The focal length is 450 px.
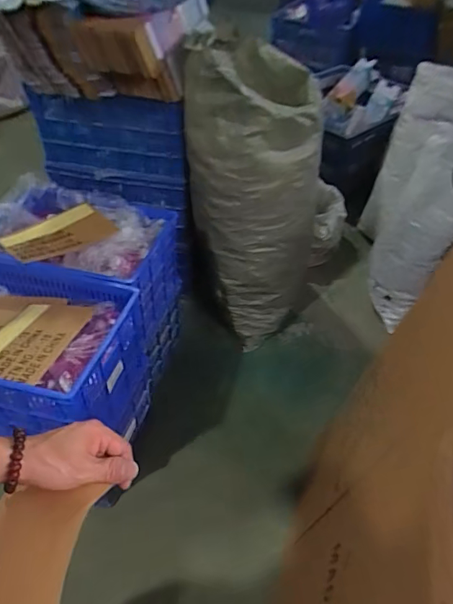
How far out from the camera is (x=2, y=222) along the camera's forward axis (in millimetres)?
1390

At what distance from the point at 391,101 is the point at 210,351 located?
184.9 centimetres

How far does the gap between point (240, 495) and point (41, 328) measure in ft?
2.459

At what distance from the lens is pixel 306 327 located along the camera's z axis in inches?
73.53

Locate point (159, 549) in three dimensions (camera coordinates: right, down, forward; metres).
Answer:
(-0.190, 0.702, 1.258)

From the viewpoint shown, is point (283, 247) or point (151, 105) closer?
point (151, 105)

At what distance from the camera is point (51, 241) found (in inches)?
53.25

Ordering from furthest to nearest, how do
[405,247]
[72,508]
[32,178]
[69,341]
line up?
1. [405,247]
2. [32,178]
3. [69,341]
4. [72,508]

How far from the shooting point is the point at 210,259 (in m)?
1.651

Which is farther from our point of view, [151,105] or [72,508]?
[151,105]

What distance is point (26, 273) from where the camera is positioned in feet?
4.046

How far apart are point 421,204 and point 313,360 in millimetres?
689

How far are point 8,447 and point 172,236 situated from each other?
104.7 cm

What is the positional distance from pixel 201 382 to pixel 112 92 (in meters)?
0.969

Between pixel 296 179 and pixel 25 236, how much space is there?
0.839m

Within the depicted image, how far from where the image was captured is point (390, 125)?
8.565 ft

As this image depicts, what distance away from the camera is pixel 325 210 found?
7.345 feet

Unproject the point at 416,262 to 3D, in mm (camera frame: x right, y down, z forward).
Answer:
(721, -149, 1708)

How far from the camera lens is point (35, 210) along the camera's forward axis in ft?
4.992

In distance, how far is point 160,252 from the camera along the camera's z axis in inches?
52.78

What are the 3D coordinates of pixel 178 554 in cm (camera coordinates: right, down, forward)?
(-13.4, 70.9, 124.3)

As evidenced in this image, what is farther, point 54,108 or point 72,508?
point 54,108

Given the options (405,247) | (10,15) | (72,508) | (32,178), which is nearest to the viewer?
(72,508)
